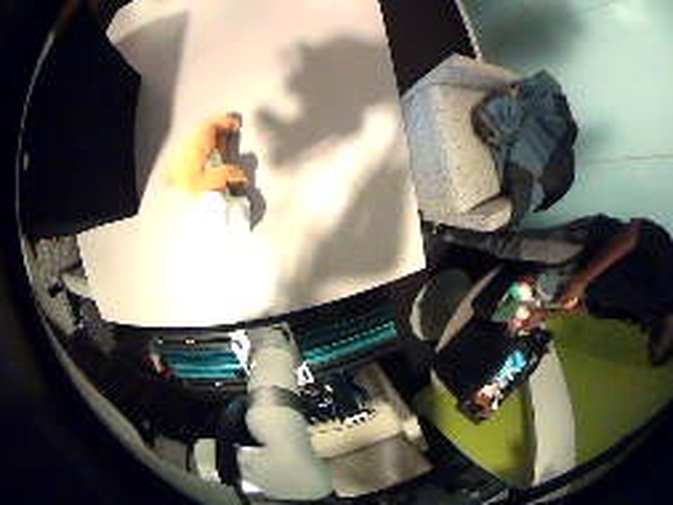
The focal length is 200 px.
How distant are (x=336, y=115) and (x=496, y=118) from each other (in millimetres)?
868

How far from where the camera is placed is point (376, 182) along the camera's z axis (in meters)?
0.357

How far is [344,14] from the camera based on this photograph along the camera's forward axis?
23.3cm

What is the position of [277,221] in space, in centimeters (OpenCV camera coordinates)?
(-10.0, -4.8, 34.1)

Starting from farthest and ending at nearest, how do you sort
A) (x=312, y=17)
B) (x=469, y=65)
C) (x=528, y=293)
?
1. (x=528, y=293)
2. (x=469, y=65)
3. (x=312, y=17)

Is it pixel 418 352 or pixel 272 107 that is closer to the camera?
pixel 272 107

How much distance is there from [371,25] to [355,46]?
9.0 centimetres

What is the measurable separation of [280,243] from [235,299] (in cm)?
13.5

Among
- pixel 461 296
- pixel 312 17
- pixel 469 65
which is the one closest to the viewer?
pixel 312 17

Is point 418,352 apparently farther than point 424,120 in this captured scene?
Yes

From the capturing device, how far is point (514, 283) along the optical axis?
2.559ft

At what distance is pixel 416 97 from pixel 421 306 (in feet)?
4.624

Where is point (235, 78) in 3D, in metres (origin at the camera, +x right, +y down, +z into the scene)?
(-0.201, -0.282, 0.252)

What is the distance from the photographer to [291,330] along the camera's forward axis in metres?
0.440

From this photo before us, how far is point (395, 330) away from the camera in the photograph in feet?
1.671

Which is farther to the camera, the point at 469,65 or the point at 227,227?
the point at 469,65

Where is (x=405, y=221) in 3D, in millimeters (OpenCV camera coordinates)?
(141, -58, 393)

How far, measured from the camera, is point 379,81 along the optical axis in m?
0.298

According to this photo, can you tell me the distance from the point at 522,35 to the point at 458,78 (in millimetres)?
1288

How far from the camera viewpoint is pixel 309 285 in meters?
0.383

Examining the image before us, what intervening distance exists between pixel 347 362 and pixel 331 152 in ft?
1.610

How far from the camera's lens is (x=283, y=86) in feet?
0.897

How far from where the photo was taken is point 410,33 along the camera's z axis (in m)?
0.866
